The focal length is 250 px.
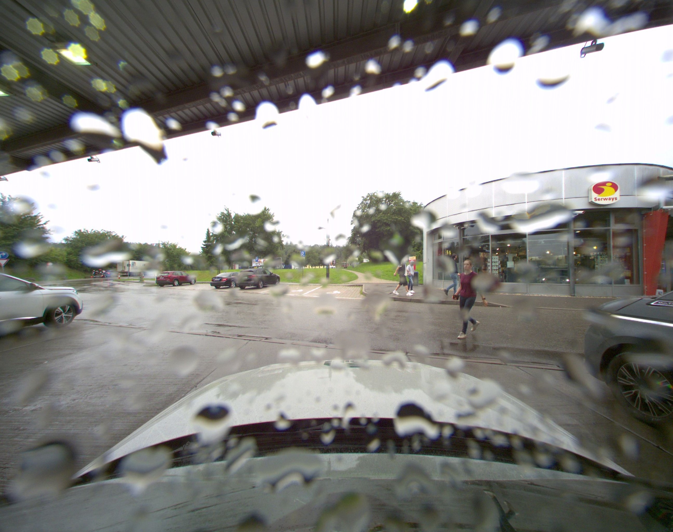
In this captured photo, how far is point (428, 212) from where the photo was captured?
16519mm

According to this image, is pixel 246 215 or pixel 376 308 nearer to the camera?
pixel 376 308

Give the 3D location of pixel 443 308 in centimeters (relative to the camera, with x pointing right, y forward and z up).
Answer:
(357, 878, -153)

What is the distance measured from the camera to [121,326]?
22.0 ft

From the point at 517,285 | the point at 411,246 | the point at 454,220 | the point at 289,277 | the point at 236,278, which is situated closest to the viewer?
the point at 517,285

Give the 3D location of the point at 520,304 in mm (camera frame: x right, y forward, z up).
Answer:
(6755, 9472, -1471)

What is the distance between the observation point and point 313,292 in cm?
1606

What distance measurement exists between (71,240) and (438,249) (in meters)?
73.5

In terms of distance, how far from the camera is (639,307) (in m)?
2.47

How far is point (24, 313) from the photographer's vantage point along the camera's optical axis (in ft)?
19.3

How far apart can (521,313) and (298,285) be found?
1708 centimetres

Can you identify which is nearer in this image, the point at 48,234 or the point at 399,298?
the point at 399,298

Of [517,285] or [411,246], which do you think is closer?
[517,285]

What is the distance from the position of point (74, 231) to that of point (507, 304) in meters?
79.2

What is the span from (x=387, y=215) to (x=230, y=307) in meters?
35.0

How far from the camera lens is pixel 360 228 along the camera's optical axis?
4304 centimetres

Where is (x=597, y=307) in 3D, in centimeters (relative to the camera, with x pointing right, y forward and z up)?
(291, 286, -48)

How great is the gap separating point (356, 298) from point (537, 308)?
277 inches

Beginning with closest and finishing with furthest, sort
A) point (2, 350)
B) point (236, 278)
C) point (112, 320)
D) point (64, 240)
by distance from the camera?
point (2, 350) → point (112, 320) → point (236, 278) → point (64, 240)

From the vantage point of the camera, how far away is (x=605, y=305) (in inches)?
109

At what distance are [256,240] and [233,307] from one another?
42.1 meters

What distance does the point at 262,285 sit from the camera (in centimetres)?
2080

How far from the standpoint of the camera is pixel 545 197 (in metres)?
11.0
